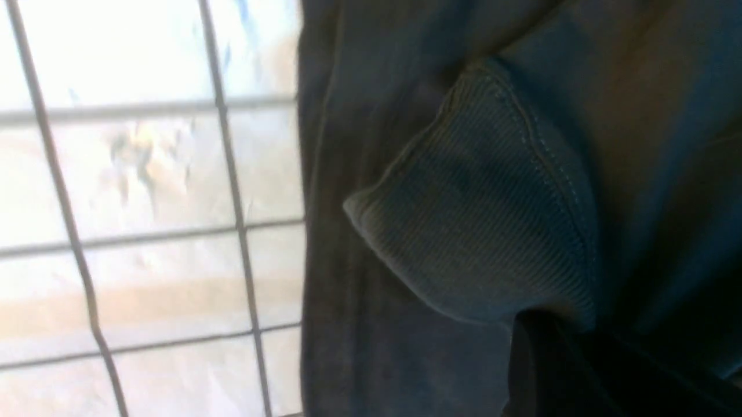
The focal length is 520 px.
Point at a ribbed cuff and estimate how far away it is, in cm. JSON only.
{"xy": [482, 214], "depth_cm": 13.7}
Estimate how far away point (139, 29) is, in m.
0.140
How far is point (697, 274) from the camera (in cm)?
14.8
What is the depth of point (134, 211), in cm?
15.6
